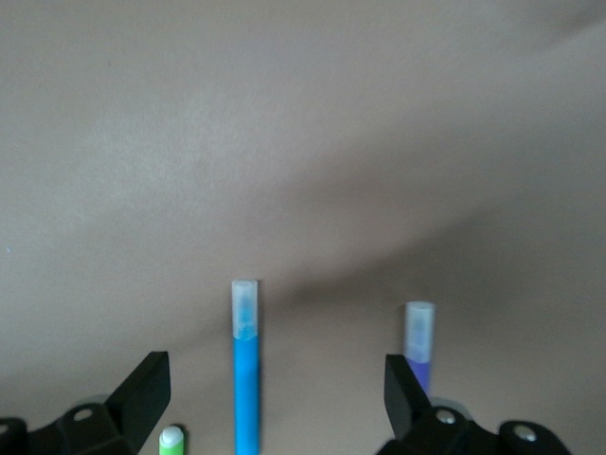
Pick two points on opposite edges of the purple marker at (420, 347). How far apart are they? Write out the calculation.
Physical span ≈ 1.7 cm
Opposite edges: (403, 346), (432, 348)
Apparent span = √((432 - 403)² + (348 - 346)²) = 29 px
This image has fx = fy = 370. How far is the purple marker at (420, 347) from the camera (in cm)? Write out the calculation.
Distance from the camera = focal length · physical span / apparent span = 370 · 1.7 / 29 = 21.7 cm
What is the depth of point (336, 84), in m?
0.210
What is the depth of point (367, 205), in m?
0.223
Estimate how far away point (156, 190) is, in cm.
22.4
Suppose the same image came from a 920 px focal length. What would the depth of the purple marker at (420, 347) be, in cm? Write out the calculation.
Distance from the camera = focal length · physical span / apparent span = 920 · 1.7 / 29 = 53.9 cm
